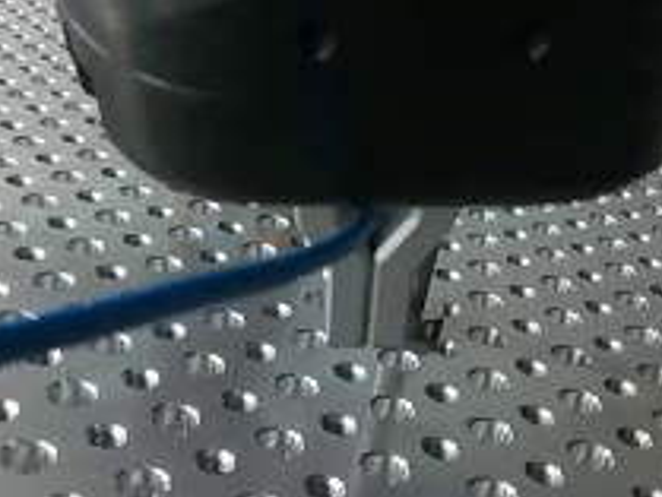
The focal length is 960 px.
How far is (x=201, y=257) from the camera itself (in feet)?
0.789

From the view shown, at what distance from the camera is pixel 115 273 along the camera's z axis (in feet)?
0.747

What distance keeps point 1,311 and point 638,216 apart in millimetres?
215

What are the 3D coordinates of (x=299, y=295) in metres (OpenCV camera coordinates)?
(-0.008, 0.011, 0.231)

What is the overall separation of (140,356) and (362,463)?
0.051 metres

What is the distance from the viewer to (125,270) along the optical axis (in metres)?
0.228

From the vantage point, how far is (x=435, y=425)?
191mm

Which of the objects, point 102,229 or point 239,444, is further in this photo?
point 102,229

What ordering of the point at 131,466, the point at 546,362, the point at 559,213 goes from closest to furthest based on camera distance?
1. the point at 131,466
2. the point at 546,362
3. the point at 559,213

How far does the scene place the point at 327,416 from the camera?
0.618 feet

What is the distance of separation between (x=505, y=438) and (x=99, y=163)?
0.497 feet

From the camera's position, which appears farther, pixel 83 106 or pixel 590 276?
pixel 83 106

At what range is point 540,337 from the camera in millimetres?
235

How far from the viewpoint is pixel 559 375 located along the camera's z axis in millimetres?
219

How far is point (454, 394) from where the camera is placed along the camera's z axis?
0.672ft

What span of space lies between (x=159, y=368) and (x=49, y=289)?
0.125 feet

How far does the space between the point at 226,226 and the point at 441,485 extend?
0.113 metres

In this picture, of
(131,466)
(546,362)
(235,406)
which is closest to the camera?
(131,466)

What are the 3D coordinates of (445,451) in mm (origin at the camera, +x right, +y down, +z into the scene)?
(22, 40, 187)

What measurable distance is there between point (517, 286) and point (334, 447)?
3.89 inches

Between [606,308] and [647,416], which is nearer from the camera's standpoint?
[647,416]

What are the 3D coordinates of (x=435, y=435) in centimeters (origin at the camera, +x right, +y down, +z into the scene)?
(2.0, 3.7, 18.8)

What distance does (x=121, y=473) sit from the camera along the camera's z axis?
16.1 centimetres
